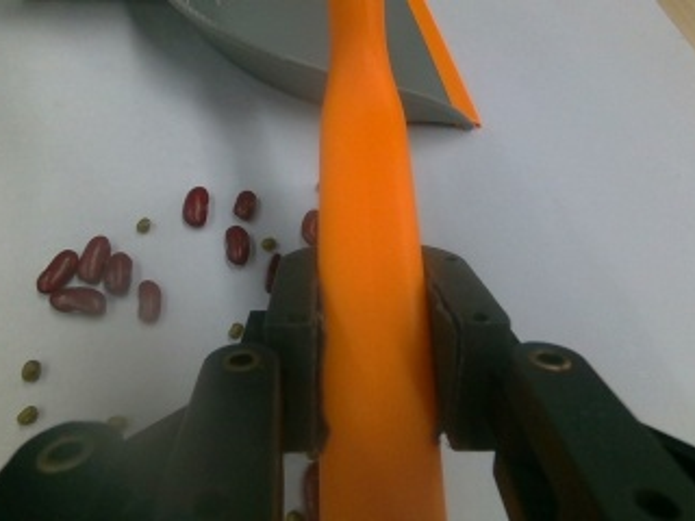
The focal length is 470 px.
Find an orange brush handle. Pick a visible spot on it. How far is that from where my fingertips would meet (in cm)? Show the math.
Where the fingertips would meet: pixel (364, 287), depth ≈ 11.2 cm
Orange brush handle: pixel (381, 465), depth ≈ 7.5 cm
Ahead = object depth - fingertip depth = 7.5 - 11.2 = -3.7 cm
Right of the fingertips ≈ 0.0 cm
Down from the fingertips ≈ 2.6 cm
Straight-line distance = √(ahead² + right² + down²) = √((-3.7)² + 0.0² + 2.6²) = 4.5 cm
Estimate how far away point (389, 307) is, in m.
0.084
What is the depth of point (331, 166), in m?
0.096
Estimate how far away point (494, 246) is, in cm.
19.0
